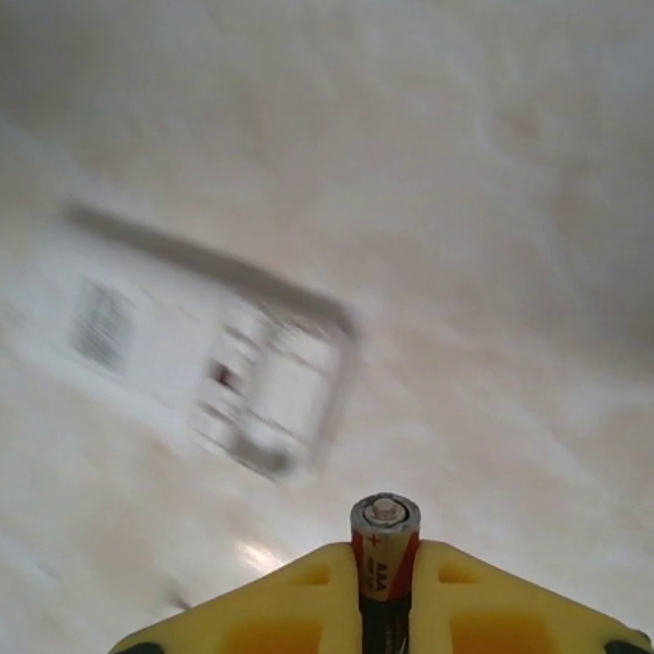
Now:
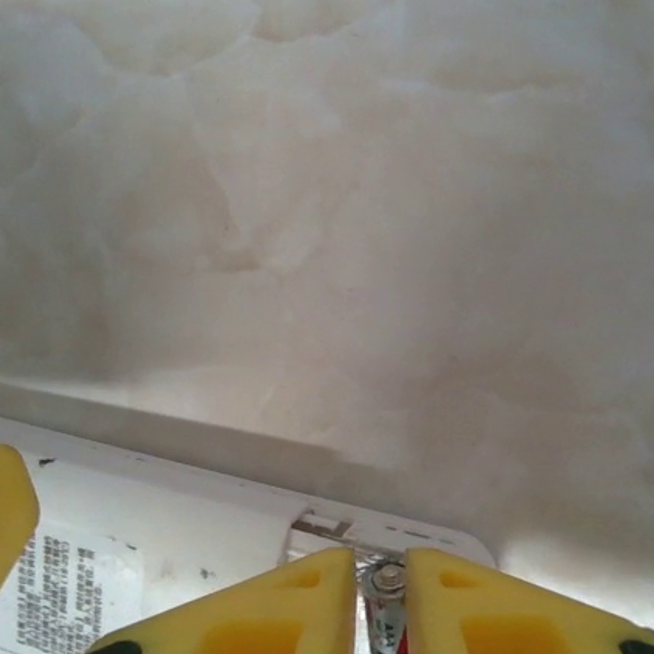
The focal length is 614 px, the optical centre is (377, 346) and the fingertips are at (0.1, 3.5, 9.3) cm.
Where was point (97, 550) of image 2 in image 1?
[133, 298]
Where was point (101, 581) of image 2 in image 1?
[132, 319]
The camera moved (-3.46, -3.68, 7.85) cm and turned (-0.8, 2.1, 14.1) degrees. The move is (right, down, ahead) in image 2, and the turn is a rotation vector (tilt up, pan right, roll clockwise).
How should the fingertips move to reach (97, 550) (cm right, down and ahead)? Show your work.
Match in image 1: (133, 298)
Lens distortion: small
With the camera's turn undone = (133, 298) rotated by (0.8, -2.1, -14.1) degrees = (101, 353)
Shift in y = 353 - 550 = -197 px
Pixels from centre = 353 - 346 = 7 px
Depth = (focal length · move down - pixels from centre · move ahead) / shift = (614 · (-3.68) - 7 · 7.85) / (-197) = (-2259.52 - 54.95) / (-197) = -2314.47 / (-197) = 11.7 cm
Right of the camera = (x - centre x) · depth / focal length = (97 - 377) · 11.7 / 614 = -5.3 cm
Down from the camera = (y - centre y) · depth / focal length = (550 - 346) · 11.7 / 614 = 3.9 cm
From the fingertips = (right, down, depth) - fingertips = (-5.3, 3.9, 11.7) - (0.1, 3.5, 9.3) = (-5.4, 0.4, 2.4) cm
Would closing now pinch that exact spot? no
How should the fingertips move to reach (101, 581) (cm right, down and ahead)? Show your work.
Match in image 1: (132, 319)
Lens distortion: small
With the camera's turn undone = (132, 319) rotated by (0.8, -2.1, -14.1) degrees = (105, 374)
Shift in y = 374 - 581 = -207 px
Pixels from centre = 374 - 346 = 28 px
Depth = (focal length · move down - pixels from centre · move ahead) / shift = (614 · (-3.68) - 28 · 7.85) / (-207) = (-2259.52 - 219.8) / (-207) = -2479.32 / (-207) = 12.0 cm
Right of the camera ≈ -5.5 cm
Down from the camera ≈ 4.7 cm
From the fingertips = (right, down, depth) - fingertips = (-5.5, 4.7, 12.0) - (0.1, 3.5, 9.3) = (-5.6, 1.2, 2.7) cm
Would closing now pinch that exact spot? no
